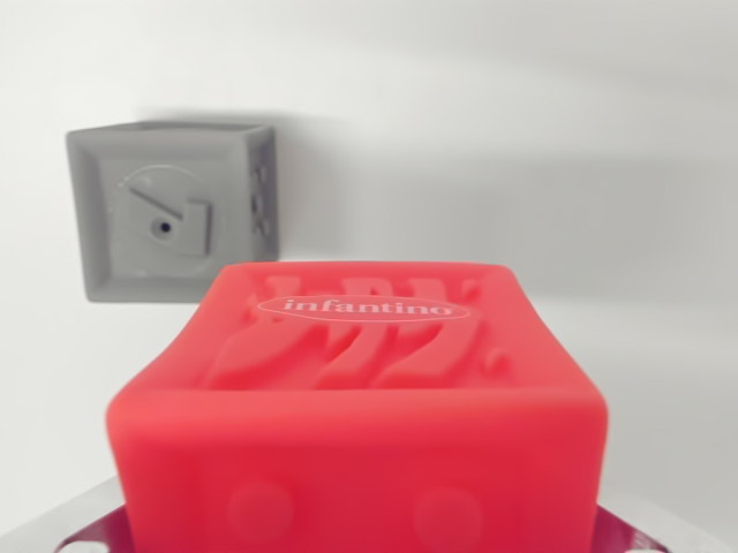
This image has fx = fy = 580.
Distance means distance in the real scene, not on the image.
(1) How much distance lies between the spot at 128,47 and the spot at 713,37, point to point? Answer in a sentence.
Solution: In the real scene, the spot at 128,47 and the spot at 713,37 are separated by 21.6 centimetres, point to point.
(2) How much distance lies between the spot at 373,80 and the spot at 219,115, point to point? Answer in a sentence.
Solution: In the real scene, the spot at 373,80 and the spot at 219,115 are separated by 6.0 centimetres, point to point.
(3) How much distance lies between the spot at 610,333 and the spot at 460,212, point to point? Answer in a sentence.
Solution: In the real scene, the spot at 610,333 and the spot at 460,212 are separated by 8.3 centimetres, point to point.
(4) i need the depth for the spot at 460,212
Answer in a sentence.
Solution: The estimated depth of the spot at 460,212 from the camera is 23.5 centimetres.
(5) Looking at this photo, is the spot at 713,37 or the spot at 610,333 farther from where the picture was taken? Answer in a sentence.
Solution: Checking the spot at 713,37 against the spot at 610,333, the farther from the camera turns out to be the spot at 610,333.
(6) distance camera the spot at 128,47
Answer in a sentence.
Solution: As far as I can tell, the spot at 128,47 is 21.9 centimetres from the camera.
(7) From where the camera sits, does the spot at 373,80 lie nearer than the spot at 315,475? (yes/no)
Solution: no
(8) distance camera the spot at 219,115
Answer in a sentence.
Solution: In this image, the depth of the spot at 219,115 is roughly 22.5 centimetres.
